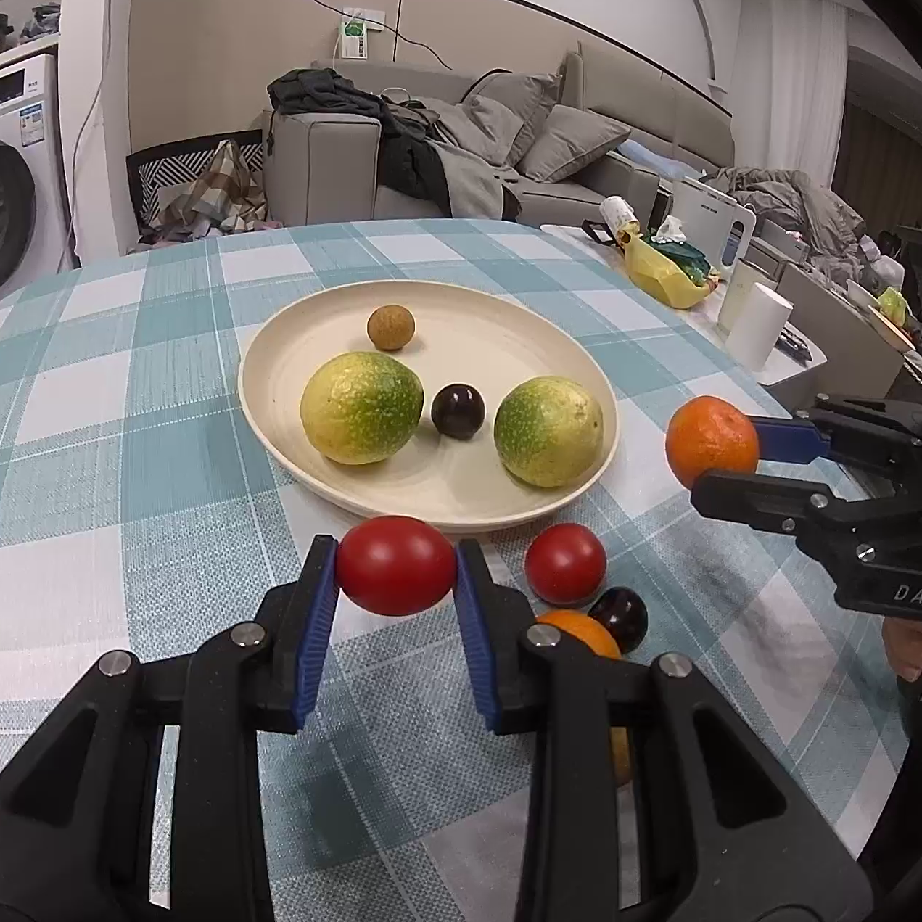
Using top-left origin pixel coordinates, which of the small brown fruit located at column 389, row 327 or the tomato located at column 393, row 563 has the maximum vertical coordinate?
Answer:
the tomato
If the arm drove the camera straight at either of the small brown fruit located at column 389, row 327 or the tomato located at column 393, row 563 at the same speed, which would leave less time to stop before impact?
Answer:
the tomato
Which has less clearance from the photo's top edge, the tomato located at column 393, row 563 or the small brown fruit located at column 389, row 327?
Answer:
the small brown fruit
